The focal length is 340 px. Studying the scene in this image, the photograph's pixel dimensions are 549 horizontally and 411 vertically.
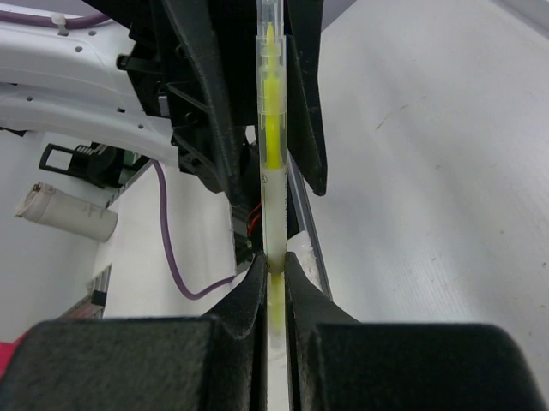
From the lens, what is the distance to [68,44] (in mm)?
273

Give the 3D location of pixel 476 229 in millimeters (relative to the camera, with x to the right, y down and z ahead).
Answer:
(162, 16, 277)

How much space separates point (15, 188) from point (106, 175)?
0.722 meters

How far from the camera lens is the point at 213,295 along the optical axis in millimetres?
468

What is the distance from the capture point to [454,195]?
0.987 feet

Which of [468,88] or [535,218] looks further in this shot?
[468,88]

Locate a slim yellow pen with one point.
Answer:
[273,188]

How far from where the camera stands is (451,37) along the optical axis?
373 mm

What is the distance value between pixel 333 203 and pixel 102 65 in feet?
0.868

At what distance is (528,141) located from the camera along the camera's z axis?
0.277 m

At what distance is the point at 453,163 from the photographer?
0.314m

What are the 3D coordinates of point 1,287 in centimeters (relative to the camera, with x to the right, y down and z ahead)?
(-156.4, 42.7, 186.1)

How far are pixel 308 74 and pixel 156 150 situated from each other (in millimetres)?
273

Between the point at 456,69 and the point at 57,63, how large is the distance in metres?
0.380

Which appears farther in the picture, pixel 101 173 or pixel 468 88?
pixel 101 173

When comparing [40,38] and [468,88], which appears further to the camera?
[468,88]

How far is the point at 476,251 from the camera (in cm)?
27.1

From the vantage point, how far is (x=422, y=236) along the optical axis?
1.003ft
